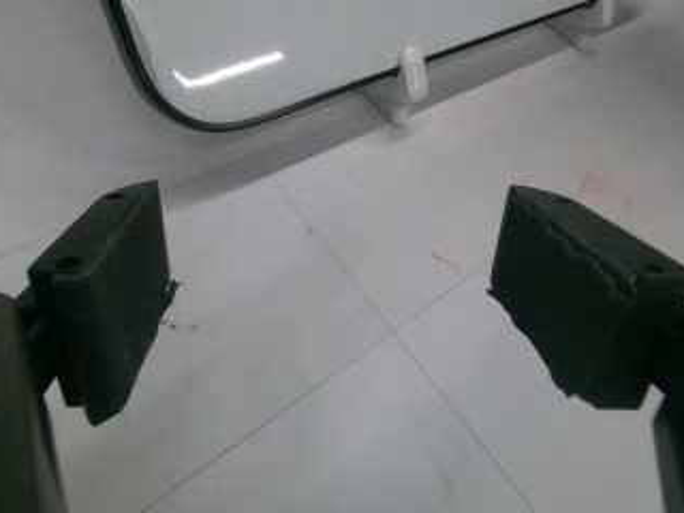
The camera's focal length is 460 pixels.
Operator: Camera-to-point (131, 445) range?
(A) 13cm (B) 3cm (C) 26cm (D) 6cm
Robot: A
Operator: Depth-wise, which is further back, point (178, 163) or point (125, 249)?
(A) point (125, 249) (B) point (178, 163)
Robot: B
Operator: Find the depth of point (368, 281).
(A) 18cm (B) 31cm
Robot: A
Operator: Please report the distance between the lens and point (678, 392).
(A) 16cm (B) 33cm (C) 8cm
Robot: C
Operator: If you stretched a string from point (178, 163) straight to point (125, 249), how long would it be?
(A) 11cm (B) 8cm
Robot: A
